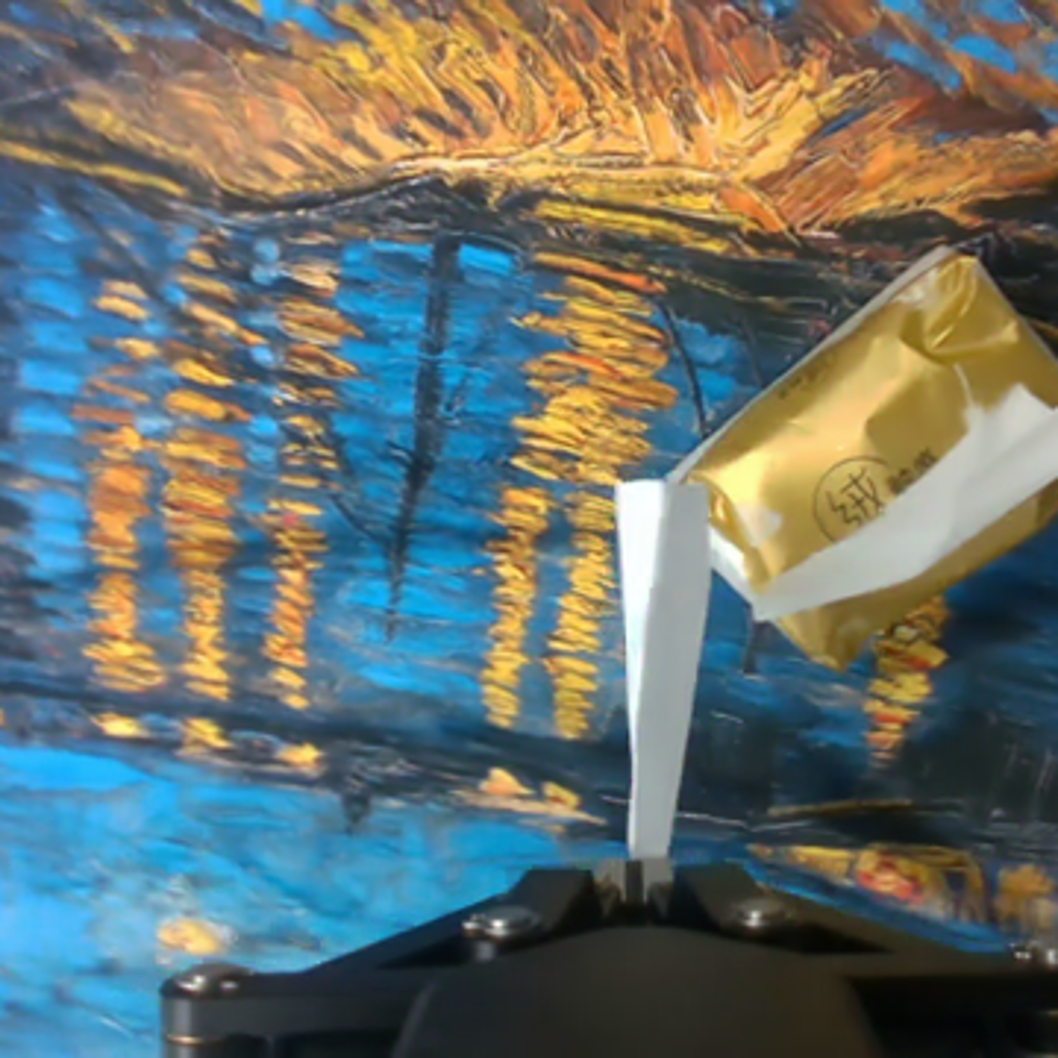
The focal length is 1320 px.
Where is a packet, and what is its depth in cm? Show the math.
Position in the image: (915, 451)
Endpoints: (741, 595), (1042, 341)
Size in pixels = sqrt((1042 - 741)^2 + (595 - 341)^2) = 394 px
Real size: about 13.4 cm
Depth = focal length * real size / size in pixels = 1320 * 13.4 / 394 = 44.9 cm
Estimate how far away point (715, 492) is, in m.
0.46
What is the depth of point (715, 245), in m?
0.48
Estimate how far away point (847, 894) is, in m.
0.56
